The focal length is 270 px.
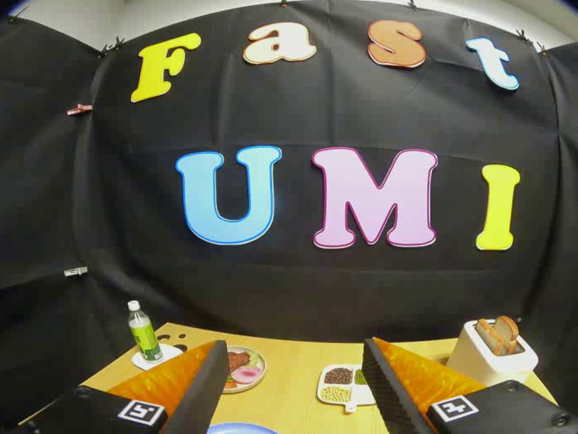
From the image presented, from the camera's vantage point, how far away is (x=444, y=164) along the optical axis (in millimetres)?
696

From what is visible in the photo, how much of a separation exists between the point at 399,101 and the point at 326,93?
21.5 cm

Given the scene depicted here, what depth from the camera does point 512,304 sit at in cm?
69.6

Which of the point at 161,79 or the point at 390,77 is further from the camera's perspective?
the point at 161,79

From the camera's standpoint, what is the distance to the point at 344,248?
770 millimetres

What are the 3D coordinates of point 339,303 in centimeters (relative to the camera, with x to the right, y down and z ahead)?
(15.4, 30.3, 79.1)

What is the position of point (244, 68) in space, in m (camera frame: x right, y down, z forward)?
(-0.144, -0.548, 0.750)

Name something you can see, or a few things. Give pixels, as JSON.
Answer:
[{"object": "small white coaster", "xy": [170, 353]}]

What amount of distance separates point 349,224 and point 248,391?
0.57m

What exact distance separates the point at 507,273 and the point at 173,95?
133.5cm

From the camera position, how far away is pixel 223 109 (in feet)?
2.54

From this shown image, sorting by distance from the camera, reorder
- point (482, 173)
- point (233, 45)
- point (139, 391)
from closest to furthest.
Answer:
point (139, 391)
point (482, 173)
point (233, 45)

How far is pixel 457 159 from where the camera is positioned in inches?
27.08

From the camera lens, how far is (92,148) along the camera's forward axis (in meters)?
0.87

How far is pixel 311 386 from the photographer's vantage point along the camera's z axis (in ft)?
1.72

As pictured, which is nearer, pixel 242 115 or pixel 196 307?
pixel 242 115

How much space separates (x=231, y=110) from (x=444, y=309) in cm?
99.0

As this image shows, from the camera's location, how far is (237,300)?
2.760 feet
